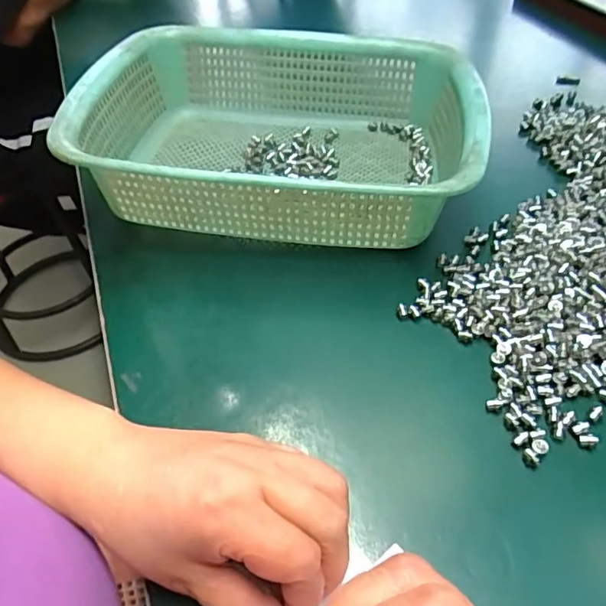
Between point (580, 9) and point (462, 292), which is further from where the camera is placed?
point (580, 9)

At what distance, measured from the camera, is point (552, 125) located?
500 millimetres

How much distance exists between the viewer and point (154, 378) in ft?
1.10

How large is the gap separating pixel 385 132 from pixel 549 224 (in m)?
0.18

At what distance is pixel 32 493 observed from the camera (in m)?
0.24

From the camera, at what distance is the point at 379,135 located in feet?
1.67

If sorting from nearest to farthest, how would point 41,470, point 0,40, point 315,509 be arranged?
point 315,509
point 41,470
point 0,40

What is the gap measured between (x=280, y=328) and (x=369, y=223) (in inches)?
3.72

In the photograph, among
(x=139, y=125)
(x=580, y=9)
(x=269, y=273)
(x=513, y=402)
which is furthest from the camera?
(x=580, y=9)

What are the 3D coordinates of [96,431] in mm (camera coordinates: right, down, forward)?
(-99, 61, 262)

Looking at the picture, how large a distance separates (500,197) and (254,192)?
202 millimetres

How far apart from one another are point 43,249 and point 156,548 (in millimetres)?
1429

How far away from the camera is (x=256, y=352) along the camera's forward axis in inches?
13.63

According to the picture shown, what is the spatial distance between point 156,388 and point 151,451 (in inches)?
3.52

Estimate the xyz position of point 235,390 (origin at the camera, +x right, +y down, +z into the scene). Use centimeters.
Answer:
(-4.1, 5.3, 33.2)

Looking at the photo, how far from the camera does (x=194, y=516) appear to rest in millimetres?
214

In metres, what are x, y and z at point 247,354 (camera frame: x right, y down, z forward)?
(-0.035, 0.032, 0.345)

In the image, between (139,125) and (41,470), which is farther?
(139,125)

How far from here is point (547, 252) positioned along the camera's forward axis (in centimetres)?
37.9

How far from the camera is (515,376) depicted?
321 mm

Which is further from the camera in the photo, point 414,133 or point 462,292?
point 414,133

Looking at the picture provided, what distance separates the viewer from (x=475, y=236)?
0.40m

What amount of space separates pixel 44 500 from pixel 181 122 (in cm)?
37.5
